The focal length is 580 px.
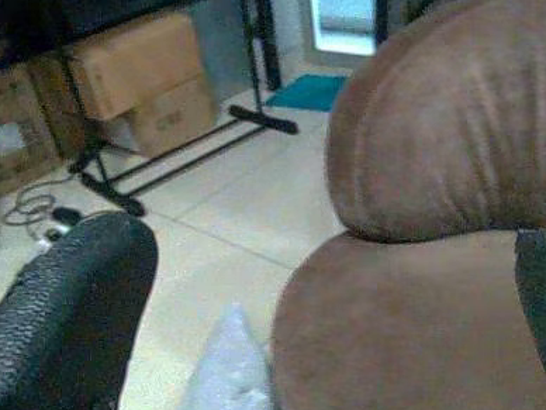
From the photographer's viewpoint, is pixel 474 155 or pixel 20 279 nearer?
pixel 20 279

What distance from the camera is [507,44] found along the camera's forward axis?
0.76 m

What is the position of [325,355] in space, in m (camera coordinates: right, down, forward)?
(0.063, 0.175, 0.664)

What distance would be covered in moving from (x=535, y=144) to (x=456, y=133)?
109 millimetres

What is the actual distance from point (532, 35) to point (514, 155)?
0.533 feet

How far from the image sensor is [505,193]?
0.81 meters

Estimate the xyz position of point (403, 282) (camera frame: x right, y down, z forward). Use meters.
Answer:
(0.170, 0.100, 0.738)

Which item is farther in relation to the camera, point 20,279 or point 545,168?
point 545,168

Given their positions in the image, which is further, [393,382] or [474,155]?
[474,155]

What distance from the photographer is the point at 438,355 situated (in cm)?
61.7

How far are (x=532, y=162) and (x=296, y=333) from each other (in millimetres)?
403

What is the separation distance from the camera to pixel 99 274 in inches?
3.03

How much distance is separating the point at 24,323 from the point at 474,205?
2.701 ft

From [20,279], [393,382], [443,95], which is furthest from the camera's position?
[443,95]

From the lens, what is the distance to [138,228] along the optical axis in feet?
0.32

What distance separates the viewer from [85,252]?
0.08 metres

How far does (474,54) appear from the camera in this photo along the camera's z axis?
76.9 centimetres

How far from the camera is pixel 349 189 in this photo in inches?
32.11

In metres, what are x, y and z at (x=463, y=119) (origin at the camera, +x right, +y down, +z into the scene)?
(0.264, -0.118, 0.780)

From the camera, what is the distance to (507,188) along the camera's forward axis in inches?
31.77

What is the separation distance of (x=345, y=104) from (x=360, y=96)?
2.7cm

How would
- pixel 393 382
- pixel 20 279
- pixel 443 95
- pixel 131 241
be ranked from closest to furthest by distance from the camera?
pixel 20 279
pixel 131 241
pixel 393 382
pixel 443 95

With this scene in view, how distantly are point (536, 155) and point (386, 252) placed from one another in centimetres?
24.7
